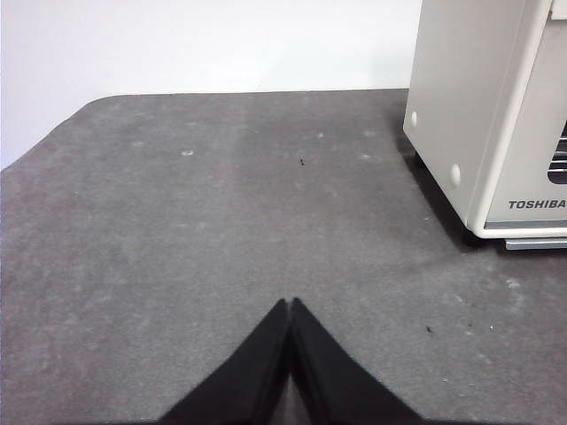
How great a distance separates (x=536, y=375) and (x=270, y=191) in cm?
27.4

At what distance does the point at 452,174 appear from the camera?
1.095 ft

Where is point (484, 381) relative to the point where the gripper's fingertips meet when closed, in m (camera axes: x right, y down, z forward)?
(0.111, 0.068, 0.111)

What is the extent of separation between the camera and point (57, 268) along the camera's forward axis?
0.323m

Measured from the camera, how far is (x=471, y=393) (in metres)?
0.227

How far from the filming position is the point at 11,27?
64.4 centimetres

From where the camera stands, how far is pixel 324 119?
59.5cm

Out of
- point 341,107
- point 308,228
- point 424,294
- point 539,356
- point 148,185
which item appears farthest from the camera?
point 341,107

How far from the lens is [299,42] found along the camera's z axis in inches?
26.44

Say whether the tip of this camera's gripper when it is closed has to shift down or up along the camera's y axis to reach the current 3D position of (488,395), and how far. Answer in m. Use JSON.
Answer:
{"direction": "down", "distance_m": 0.073}

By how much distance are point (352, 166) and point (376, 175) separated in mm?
32

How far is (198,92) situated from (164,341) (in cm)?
54.7

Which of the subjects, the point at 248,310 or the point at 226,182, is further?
the point at 226,182

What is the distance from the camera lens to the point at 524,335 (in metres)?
0.261

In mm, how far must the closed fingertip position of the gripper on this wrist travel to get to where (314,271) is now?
194

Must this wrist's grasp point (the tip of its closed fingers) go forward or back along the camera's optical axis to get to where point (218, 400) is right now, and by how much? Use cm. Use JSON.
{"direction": "back", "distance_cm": 5.1}

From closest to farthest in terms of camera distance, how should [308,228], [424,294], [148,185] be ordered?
[424,294], [308,228], [148,185]

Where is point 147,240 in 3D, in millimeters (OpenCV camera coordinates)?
(-125, 24, 353)

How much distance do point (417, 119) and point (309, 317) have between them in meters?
0.362

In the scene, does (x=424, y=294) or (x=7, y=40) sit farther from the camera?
(x=7, y=40)

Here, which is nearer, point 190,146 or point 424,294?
point 424,294

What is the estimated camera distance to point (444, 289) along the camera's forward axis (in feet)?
0.974

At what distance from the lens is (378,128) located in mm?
561

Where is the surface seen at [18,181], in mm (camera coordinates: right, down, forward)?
(-302, -35, 448)

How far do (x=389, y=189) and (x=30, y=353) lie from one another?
0.336m

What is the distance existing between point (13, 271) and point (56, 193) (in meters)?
0.125

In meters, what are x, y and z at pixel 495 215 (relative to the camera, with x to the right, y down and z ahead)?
(0.151, 0.002, 0.298)
